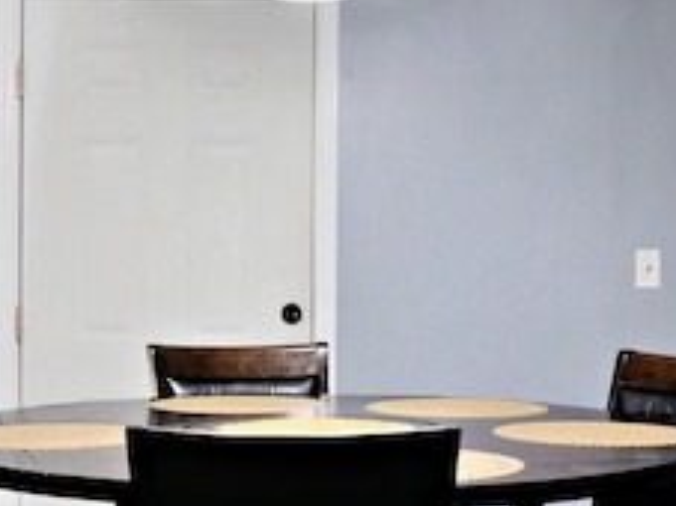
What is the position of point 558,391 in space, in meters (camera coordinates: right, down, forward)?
(0.64, 0.40, 4.74)

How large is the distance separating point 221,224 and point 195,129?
0.28 meters

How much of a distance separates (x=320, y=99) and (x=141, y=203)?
594mm

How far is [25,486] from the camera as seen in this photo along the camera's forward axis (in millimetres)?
2334

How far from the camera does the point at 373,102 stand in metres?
4.71

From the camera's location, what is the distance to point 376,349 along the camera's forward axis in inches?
186

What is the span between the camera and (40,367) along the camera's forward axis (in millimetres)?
4659

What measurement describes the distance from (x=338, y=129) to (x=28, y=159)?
891 millimetres

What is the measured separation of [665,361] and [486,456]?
908 mm

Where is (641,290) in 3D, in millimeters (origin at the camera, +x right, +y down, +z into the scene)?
(874, 107, 4727)

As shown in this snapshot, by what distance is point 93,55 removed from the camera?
4.67m

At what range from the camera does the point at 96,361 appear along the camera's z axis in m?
4.67

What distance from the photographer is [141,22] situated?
4676 mm

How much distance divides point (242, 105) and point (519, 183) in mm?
828

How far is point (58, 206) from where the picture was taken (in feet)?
15.3

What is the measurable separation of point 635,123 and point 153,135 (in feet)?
4.55

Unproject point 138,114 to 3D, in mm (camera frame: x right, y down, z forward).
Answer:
(-572, -397, 4677)

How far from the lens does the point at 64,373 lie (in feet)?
15.3
